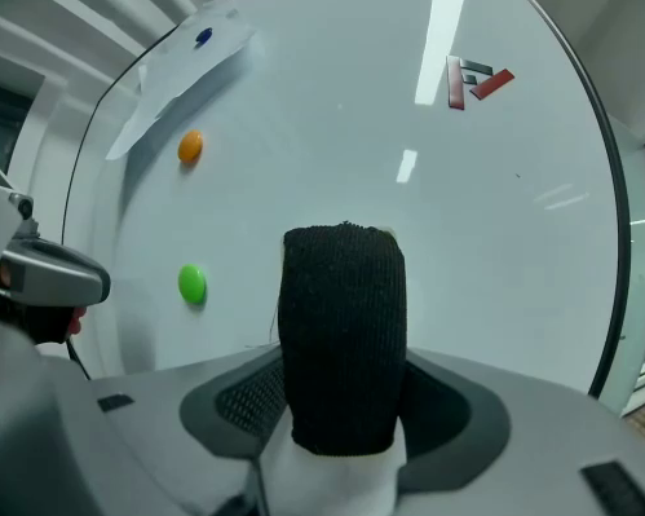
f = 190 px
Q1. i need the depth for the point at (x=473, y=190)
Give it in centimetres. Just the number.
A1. 8.8

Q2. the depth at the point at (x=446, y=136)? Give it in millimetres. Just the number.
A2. 91

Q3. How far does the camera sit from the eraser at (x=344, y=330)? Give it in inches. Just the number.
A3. 2.8

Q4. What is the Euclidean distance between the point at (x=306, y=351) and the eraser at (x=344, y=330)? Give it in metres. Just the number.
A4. 0.021

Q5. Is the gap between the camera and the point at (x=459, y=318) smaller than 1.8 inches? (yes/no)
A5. no

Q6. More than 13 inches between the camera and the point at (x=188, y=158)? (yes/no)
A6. no

